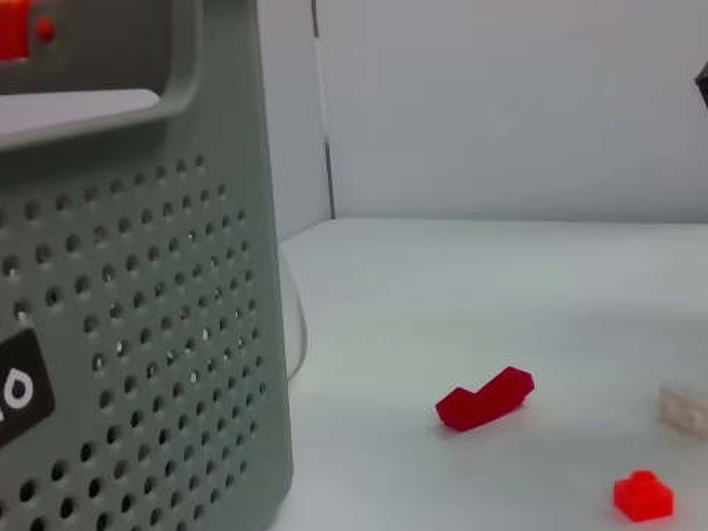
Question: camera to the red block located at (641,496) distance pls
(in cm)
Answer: 32.9 cm, roughly.

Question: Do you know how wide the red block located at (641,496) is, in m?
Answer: Roughly 0.021 m.

